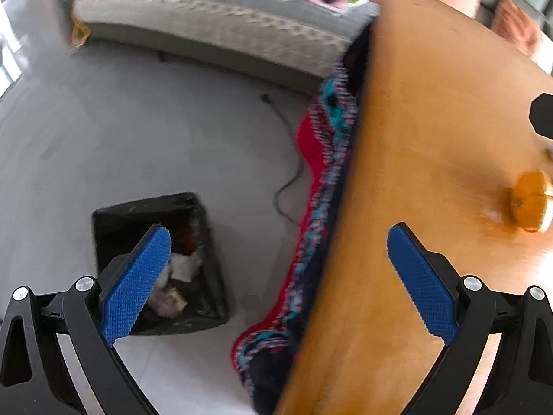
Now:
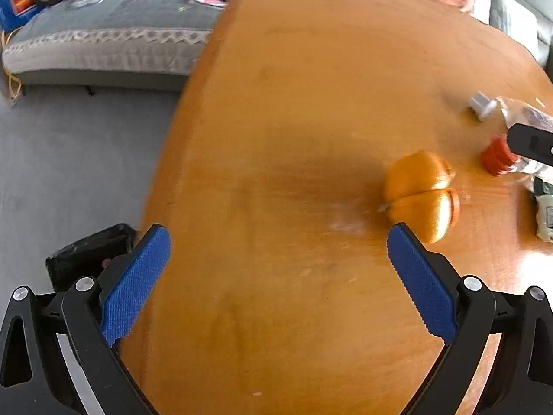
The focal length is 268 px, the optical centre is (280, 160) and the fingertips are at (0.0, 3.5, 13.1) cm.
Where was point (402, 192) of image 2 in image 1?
[529, 193]
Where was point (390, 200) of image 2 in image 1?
[518, 198]
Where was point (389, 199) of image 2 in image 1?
[516, 198]
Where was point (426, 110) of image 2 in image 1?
[524, 143]
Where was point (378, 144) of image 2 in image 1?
[501, 160]
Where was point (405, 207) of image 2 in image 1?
[530, 203]
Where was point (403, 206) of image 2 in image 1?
[529, 202]
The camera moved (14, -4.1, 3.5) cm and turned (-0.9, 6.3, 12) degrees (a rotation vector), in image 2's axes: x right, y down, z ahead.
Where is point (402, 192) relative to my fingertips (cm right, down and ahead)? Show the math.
In image 1: (529, 193)
Lens distortion: too large to triangulate
Depth ≈ 16.3 cm
Right of the camera ≈ 8.1 cm
Down from the camera ≈ 2.1 cm
Offset = (right, down, depth) - fingertips = (8.1, 2.1, 16.3) - (0.0, 3.5, 13.1) = (8.1, -1.4, 3.2) cm
Would closing now pinch that exact spot? no
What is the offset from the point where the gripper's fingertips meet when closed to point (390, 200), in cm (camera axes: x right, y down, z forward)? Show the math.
In image 1: (518, 198)
Lens distortion: too large to triangulate
Depth ≈ 17.2 cm
Right of the camera ≈ 7.6 cm
Down from the camera ≈ 2.7 cm
Offset = (right, down, depth) - fingertips = (7.6, 2.7, 17.2) - (0.0, 3.5, 13.1) = (7.6, -0.8, 4.1) cm
Would closing now pinch that exact spot? no
